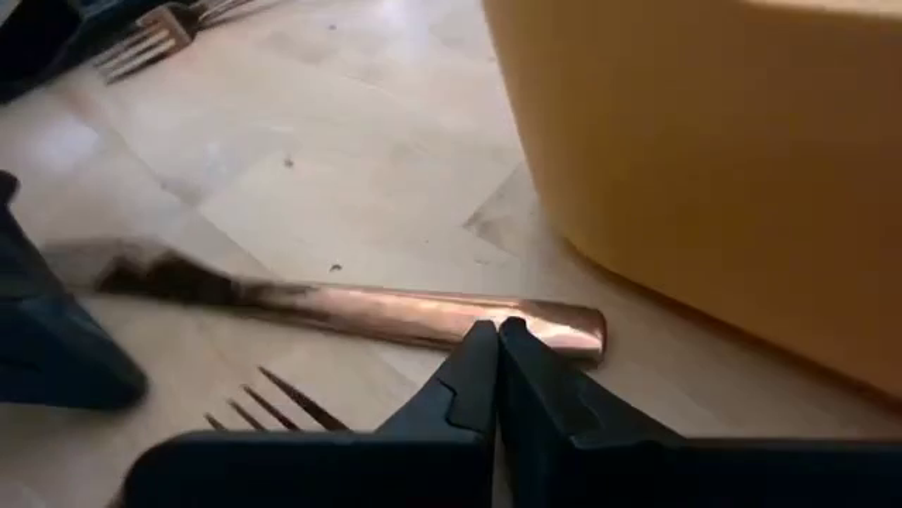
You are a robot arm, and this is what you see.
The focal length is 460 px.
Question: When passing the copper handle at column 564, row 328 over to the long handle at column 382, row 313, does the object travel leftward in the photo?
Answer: Yes.

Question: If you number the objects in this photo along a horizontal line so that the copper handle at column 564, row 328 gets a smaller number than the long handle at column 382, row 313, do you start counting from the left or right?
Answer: Right.

